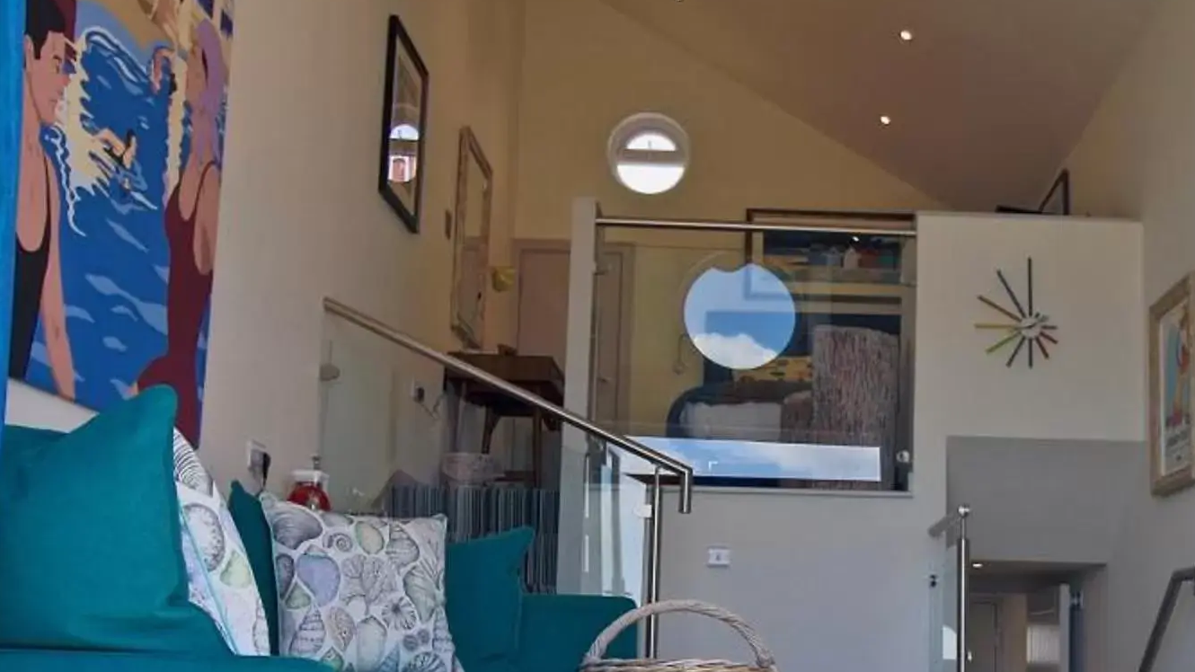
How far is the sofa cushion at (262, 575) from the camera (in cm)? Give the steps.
Edges: (231, 484), (277, 648)
Actual size: about 39.1 cm
Size in the image = sqrt((277 - 231)^2 + (648 - 484)^2) = 170 px
Focal length: about 1580 px
Distance from the camera = focal length * actual size / size in the image = 1580 * 39.1 / 170 = 363.4 cm
